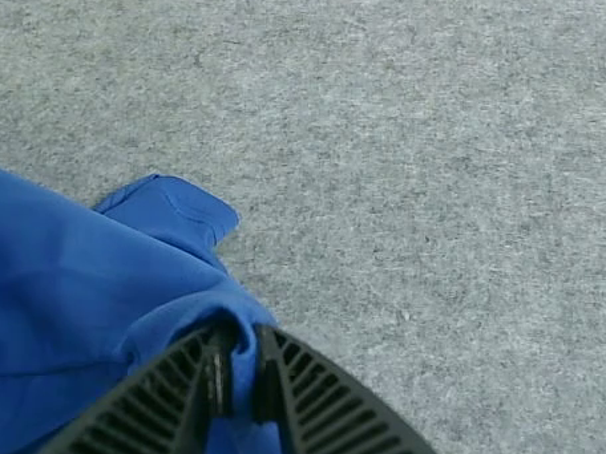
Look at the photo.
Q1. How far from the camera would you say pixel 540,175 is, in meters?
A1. 0.329 meters.

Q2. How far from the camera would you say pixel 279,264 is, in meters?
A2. 0.304 meters.

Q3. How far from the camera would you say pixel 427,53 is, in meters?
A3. 0.373 meters.

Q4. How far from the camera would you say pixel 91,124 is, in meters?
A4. 0.345 meters.

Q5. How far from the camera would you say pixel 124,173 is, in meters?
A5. 0.329 meters.

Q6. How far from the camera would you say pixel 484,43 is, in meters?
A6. 0.378 meters.

